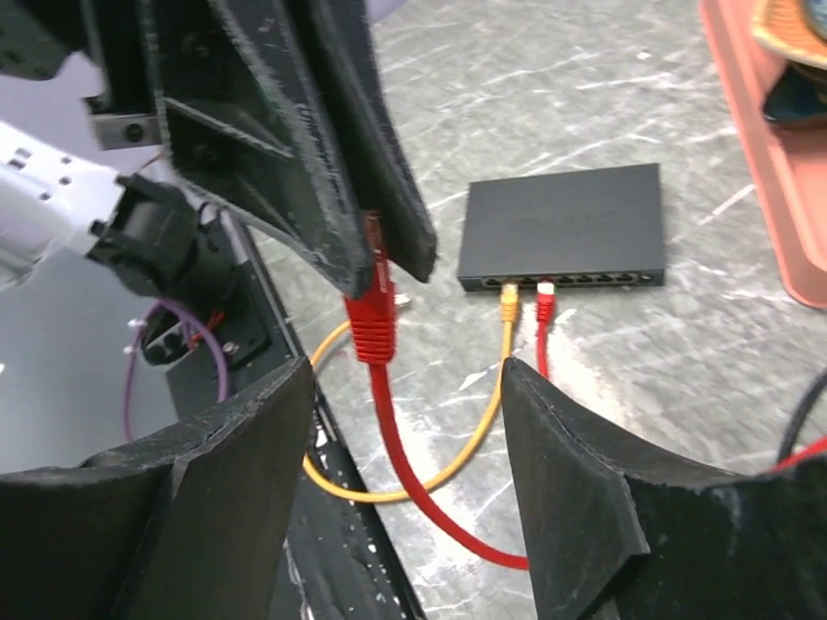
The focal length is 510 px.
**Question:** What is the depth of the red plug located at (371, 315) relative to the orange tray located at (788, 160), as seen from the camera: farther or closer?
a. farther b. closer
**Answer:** b. closer

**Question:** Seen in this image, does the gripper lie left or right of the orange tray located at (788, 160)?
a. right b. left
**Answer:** b. left

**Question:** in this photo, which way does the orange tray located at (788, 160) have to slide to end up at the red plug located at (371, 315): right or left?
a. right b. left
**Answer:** b. left

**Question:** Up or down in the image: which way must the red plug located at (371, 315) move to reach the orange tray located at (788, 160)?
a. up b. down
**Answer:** a. up

